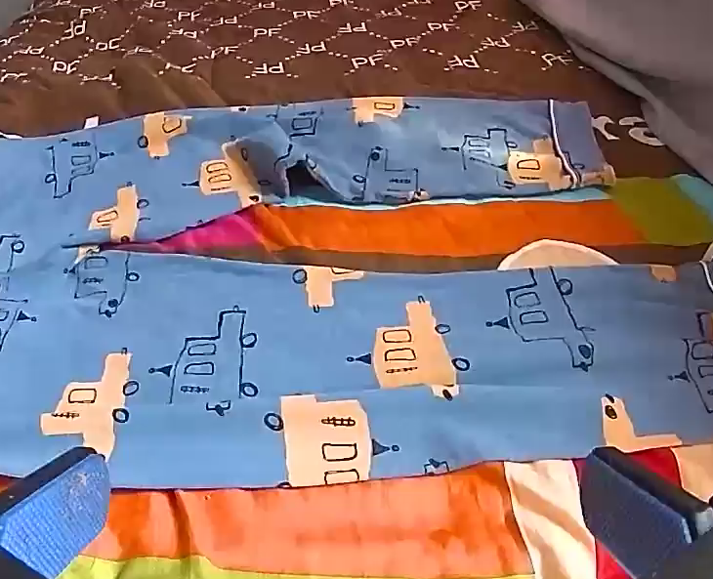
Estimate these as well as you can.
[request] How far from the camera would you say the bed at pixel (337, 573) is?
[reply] Depth: 12.0 in.
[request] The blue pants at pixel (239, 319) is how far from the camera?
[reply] Maybe 17.0 in.
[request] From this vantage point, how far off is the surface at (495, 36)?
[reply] Its depth is about 30.3 in.
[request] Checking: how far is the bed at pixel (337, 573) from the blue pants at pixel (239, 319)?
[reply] They're about 7.0 in apart.
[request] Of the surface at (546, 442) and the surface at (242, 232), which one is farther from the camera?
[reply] The surface at (242, 232) is further.
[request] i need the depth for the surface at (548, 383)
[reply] I'd say 15.0 in.
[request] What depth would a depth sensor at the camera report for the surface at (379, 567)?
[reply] Roughly 12.1 in from the viewpoint.
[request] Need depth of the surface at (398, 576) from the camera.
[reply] About 12.0 in.
